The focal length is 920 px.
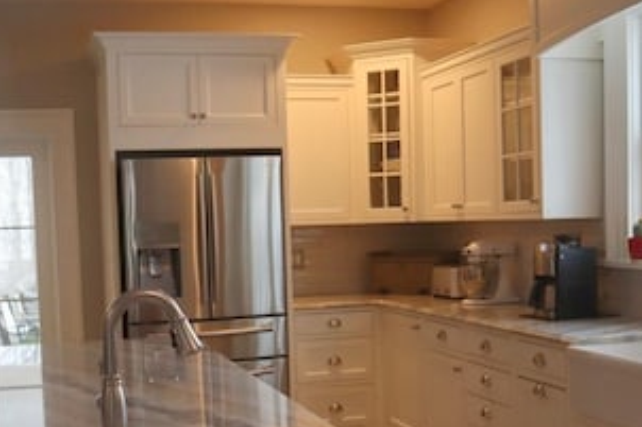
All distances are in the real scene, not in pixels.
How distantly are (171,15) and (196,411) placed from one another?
373 cm

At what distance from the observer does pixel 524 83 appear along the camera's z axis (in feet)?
14.3

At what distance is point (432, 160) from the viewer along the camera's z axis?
17.1 feet

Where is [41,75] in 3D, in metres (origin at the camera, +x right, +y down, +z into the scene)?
(-1.60, -0.79, 5.26)

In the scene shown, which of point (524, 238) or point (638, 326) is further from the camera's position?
point (524, 238)

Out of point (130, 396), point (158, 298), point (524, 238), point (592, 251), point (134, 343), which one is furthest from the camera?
point (524, 238)

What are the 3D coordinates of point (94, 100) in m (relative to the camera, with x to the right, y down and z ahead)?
(-1.32, -0.65, 5.33)

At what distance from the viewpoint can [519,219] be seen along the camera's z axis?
14.9ft

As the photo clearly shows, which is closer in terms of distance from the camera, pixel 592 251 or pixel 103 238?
pixel 592 251

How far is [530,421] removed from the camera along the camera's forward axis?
3766mm

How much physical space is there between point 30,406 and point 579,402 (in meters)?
2.04

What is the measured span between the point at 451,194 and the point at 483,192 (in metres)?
0.31

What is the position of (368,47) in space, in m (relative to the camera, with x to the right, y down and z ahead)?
(0.26, -0.93, 5.35)

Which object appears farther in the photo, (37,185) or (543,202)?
(37,185)

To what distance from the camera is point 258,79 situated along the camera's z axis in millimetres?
4937

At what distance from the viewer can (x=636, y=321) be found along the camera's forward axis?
3.95 metres

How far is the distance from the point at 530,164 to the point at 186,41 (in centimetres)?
185

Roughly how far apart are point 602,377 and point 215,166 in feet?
7.55

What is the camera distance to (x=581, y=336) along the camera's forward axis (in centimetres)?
351

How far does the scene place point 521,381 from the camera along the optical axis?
3.82 m

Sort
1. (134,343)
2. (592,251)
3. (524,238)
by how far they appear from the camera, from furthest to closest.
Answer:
(524,238) → (592,251) → (134,343)

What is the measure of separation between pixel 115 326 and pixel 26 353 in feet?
6.11

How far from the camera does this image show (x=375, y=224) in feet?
18.7
